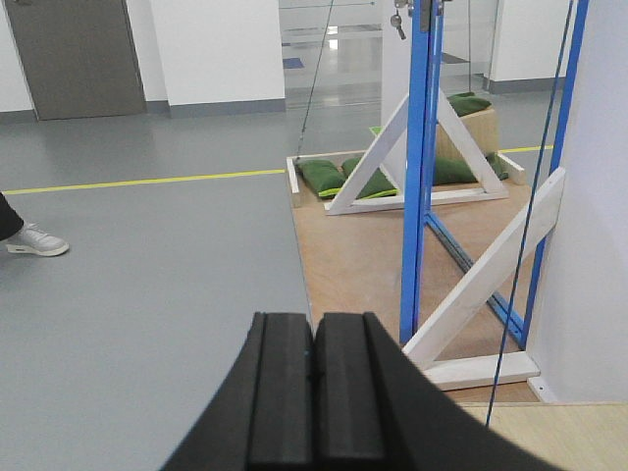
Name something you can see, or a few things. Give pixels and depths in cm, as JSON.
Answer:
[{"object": "blue door", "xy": [417, 196], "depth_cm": 122.7}]

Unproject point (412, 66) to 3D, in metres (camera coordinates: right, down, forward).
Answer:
(0.220, -0.339, 1.081)

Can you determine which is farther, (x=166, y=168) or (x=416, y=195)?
(x=166, y=168)

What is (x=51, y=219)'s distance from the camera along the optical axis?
246.5 cm

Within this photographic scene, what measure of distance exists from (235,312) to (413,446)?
1.663 metres

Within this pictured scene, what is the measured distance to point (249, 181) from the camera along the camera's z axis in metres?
2.800

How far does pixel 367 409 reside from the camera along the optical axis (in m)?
0.087

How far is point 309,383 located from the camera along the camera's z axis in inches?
3.66

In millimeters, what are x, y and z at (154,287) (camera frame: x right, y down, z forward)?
(-604, 260, 1861)

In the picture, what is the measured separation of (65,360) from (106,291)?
1.211ft

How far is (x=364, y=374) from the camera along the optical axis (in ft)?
0.316

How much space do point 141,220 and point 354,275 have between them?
1.162 metres

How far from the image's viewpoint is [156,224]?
235.2 centimetres

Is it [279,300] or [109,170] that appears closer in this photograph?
[279,300]

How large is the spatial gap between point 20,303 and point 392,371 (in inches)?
80.89

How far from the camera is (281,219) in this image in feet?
7.627

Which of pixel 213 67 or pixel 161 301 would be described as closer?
pixel 161 301

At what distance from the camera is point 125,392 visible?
137.7 centimetres
